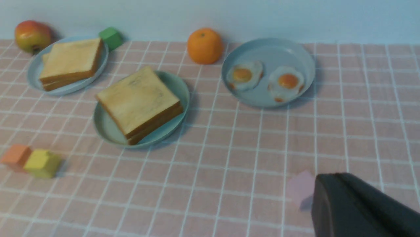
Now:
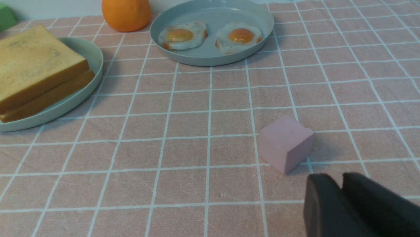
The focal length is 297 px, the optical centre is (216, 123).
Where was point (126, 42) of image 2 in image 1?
[202, 74]
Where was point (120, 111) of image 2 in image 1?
[199, 141]
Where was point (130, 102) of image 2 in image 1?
[205, 134]
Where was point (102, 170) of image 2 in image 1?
[188, 186]
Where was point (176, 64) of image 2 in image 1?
[237, 102]
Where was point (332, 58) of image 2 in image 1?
[354, 113]
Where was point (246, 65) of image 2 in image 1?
[288, 111]
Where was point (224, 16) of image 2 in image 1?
[277, 56]
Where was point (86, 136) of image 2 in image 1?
[178, 158]
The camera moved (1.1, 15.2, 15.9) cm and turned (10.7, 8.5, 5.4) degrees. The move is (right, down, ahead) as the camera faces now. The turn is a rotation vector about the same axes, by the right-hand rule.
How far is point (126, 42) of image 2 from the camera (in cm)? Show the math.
Same point in image 1: (202, 74)
Lens distortion: small
Corrected for the turn = (202, 74) rotated by (-10.7, -8.5, -5.4) degrees = (156, 133)
Shift in y = 133 - 42 = 91 px
Pixels from centre = 133 - 123 = 10 px
Depth = (focal length * move down - pixels from centre * move ahead) / shift = (297 * 15.2 - 10 * 15.9) / 91 = (4514.4 - 159) / 91 = 4355.4 / 91 = 47.9 cm
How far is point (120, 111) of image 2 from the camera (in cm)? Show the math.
Same point in image 1: (199, 141)
Lens distortion: small
Corrected for the turn = (199, 141) rotated by (-10.7, -8.5, -5.4) degrees = (157, 203)
Shift in y = 203 - 111 = 92 px
Pixels from centre = 203 - 123 = 80 px
Depth = (focal length * move down - pixels from centre * move ahead) / shift = (297 * 15.2 - 80 * 15.9) / 92 = (4514.4 - 1272) / 92 = 3242.4 / 92 = 35.2 cm
